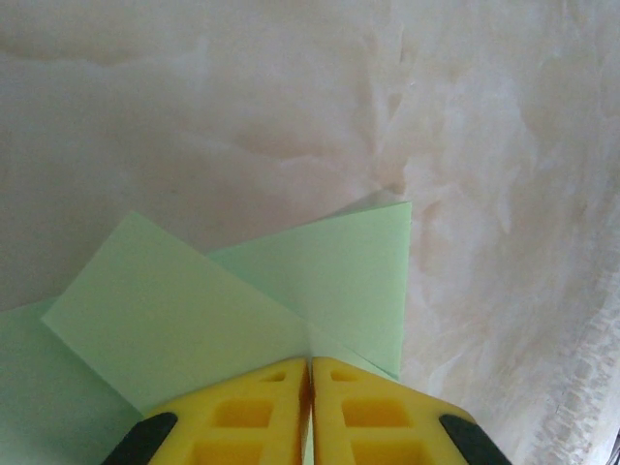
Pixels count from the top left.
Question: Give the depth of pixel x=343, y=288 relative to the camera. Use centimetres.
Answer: Somewhere near 9.3 centimetres.

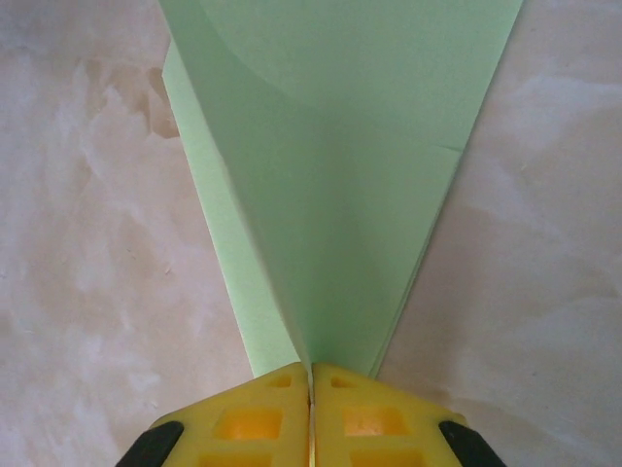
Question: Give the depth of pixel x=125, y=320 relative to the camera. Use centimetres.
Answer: Somewhere near 13.1 centimetres.

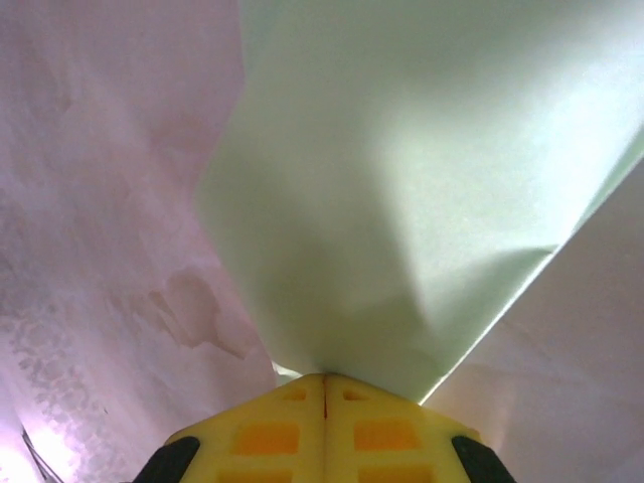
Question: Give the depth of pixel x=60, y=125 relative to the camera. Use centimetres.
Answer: Somewhere near 13.3 centimetres.

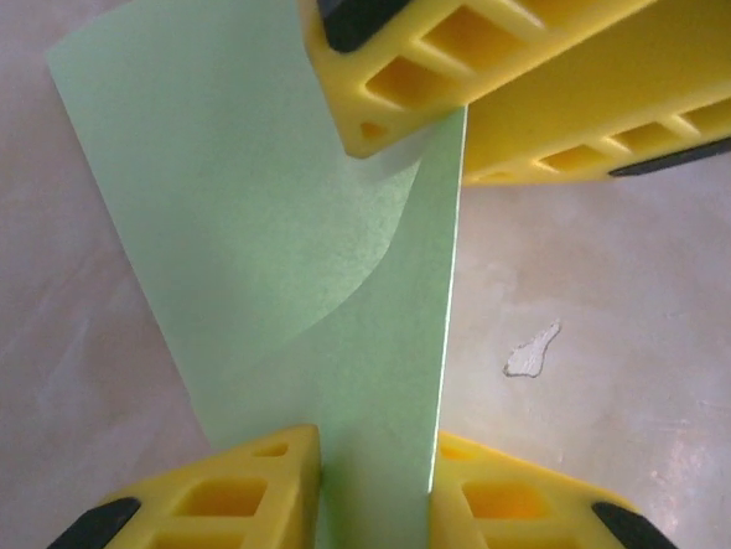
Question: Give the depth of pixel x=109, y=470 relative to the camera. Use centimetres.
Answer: Somewhere near 10.2 centimetres.

